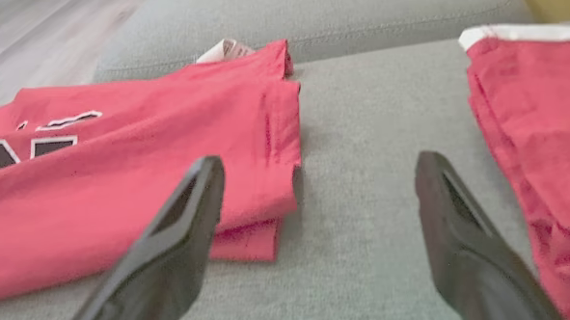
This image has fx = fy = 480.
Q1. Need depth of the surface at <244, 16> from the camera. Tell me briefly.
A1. 57.4 cm, roughly.

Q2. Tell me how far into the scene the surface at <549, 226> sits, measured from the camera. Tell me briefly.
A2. 16.6 cm, roughly.

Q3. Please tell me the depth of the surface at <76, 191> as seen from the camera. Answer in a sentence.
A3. Its depth is about 24.8 cm.

